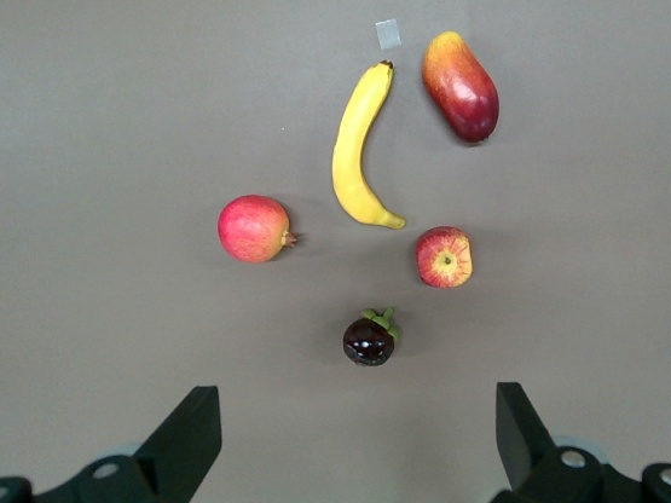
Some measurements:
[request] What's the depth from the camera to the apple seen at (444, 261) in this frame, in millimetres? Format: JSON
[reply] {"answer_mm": 513}
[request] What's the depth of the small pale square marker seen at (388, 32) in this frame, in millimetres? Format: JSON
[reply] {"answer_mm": 529}
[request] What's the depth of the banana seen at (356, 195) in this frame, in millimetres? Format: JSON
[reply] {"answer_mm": 531}
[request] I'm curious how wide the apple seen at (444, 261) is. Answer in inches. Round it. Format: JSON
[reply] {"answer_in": 2}
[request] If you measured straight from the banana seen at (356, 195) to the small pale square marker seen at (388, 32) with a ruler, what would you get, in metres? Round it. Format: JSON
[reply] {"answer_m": 0.19}
